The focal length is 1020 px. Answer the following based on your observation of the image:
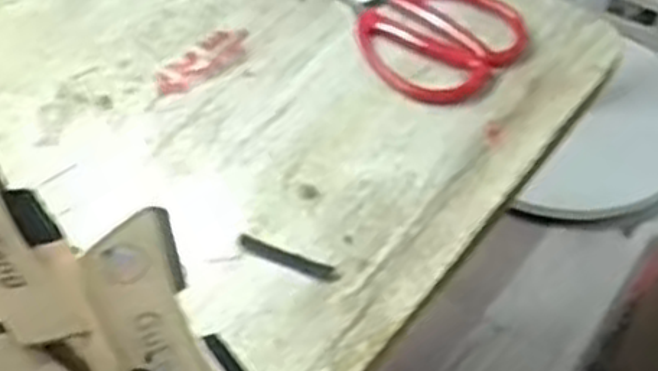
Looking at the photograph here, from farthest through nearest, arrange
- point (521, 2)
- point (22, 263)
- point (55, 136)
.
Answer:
1. point (521, 2)
2. point (55, 136)
3. point (22, 263)

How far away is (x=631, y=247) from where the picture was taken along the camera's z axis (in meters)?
1.197

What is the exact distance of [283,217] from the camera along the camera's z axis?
0.569 metres

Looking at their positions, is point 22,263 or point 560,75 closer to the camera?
point 22,263

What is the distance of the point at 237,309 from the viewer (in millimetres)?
526

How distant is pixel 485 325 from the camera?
1.174 m

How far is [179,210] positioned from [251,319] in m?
0.091

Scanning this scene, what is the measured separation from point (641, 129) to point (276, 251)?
2.935 ft

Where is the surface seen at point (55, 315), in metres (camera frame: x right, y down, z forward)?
(-0.127, 0.061, 0.470)

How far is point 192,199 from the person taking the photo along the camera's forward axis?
58.4 centimetres

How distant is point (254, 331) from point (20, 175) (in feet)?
0.600

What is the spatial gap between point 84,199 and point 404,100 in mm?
202

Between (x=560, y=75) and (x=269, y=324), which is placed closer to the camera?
(x=269, y=324)

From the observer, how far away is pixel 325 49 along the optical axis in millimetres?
665

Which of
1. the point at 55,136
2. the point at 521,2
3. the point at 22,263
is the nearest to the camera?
the point at 22,263

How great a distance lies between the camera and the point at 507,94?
0.632m

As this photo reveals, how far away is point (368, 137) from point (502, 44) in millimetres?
114

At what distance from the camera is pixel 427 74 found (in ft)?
2.112

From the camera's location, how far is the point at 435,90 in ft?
2.080

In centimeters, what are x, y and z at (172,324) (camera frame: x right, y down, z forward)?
(-8.0, 7.1, 51.7)

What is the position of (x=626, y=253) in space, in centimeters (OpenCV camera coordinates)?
(34.8, 8.0, 118.8)

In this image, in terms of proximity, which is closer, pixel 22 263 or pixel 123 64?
pixel 22 263

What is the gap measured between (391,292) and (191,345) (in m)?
0.108
